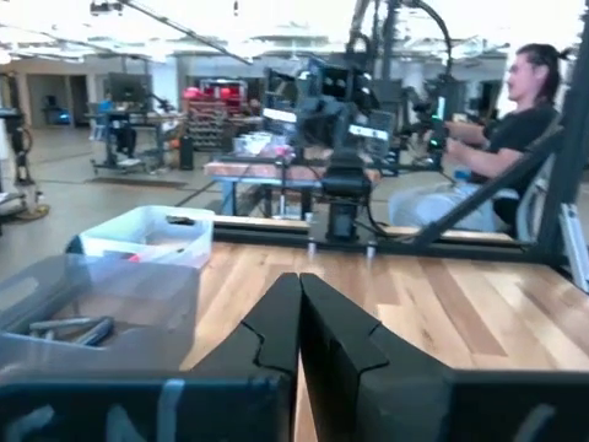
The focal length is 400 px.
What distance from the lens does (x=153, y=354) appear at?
340mm

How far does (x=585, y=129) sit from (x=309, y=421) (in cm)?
63.2

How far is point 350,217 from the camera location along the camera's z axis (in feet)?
2.45

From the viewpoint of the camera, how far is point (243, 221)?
856mm

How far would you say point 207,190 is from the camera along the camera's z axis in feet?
13.79

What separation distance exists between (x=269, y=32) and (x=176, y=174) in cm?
199.0

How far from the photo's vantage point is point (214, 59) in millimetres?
4440

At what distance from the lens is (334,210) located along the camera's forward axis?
2.462ft

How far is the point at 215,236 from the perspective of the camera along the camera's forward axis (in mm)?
782

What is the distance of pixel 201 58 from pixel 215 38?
302 millimetres

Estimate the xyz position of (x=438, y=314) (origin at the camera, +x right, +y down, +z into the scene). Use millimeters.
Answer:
(189, 124, 537)

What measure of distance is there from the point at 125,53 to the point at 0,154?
1.74 meters

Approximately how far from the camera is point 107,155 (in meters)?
4.81

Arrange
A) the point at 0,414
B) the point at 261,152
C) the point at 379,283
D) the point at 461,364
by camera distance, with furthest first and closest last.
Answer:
the point at 261,152 → the point at 379,283 → the point at 461,364 → the point at 0,414

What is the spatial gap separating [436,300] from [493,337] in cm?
9.9

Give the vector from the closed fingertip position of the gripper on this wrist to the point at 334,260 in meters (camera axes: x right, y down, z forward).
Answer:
(0.066, 0.050, 0.599)

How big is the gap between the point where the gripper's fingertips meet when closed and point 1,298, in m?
0.42

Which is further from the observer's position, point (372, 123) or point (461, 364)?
point (372, 123)

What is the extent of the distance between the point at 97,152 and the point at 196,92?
1684mm

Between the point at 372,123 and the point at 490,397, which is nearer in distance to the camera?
the point at 490,397

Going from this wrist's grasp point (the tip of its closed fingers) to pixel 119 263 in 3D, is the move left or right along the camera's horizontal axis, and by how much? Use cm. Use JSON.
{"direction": "left", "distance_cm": 20.9}

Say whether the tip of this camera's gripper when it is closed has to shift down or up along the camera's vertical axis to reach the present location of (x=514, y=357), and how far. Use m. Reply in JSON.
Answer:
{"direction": "down", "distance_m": 0.130}

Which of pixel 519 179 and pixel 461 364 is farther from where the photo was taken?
pixel 519 179

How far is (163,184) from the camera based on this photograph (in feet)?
15.23

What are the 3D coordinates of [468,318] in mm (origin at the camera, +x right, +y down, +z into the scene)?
(225, 127, 530)

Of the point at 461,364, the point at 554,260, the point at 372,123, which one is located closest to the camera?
the point at 461,364

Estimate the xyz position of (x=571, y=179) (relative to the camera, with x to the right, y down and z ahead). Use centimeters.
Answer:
(45.2, -6.7, 67.9)
